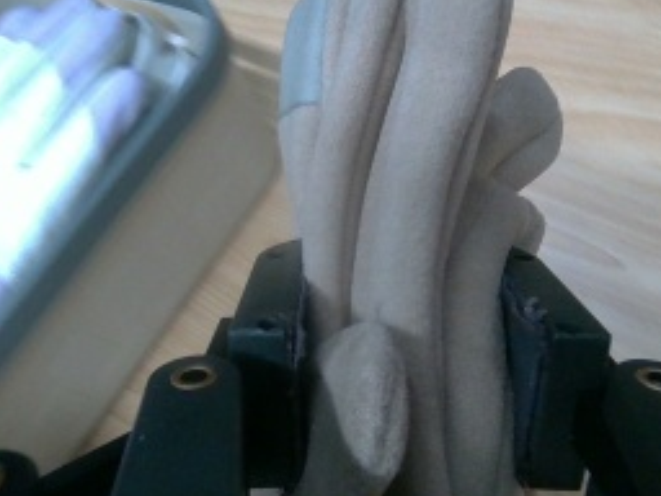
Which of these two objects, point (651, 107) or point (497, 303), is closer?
point (497, 303)

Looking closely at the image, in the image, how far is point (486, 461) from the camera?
8.5 cm

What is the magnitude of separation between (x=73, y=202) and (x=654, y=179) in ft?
0.778

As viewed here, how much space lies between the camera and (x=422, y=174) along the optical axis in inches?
3.28

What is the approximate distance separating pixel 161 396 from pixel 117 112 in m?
0.196

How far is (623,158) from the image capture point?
0.772ft

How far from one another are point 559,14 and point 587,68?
3.7cm

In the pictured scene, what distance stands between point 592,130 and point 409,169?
196 mm

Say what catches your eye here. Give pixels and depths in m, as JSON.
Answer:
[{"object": "grey tray", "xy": [114, 290], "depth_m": 0.223}]

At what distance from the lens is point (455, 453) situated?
0.277 feet

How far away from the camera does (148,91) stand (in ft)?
0.810

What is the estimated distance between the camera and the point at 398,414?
73mm

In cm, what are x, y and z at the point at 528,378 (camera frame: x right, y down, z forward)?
(2.8, 1.9, 8.0)

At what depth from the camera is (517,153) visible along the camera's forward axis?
11.1cm

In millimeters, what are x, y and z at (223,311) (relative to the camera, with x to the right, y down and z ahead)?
(-50, 30, 262)

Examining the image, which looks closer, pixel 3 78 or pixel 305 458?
pixel 305 458

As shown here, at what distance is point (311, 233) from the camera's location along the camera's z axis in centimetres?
9.2
